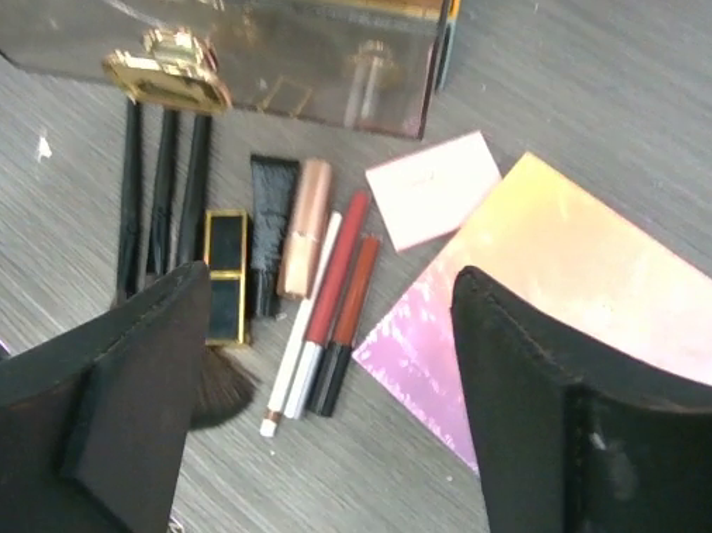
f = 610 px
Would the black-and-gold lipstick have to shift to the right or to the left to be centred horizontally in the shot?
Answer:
right
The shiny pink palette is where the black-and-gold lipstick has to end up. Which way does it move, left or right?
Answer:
right
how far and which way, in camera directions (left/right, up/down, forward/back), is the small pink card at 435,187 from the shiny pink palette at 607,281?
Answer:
8.0 centimetres to the left; 4.9 centimetres up; 4.4 centimetres forward
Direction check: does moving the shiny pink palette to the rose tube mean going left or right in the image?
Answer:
left
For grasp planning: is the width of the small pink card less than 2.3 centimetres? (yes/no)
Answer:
no
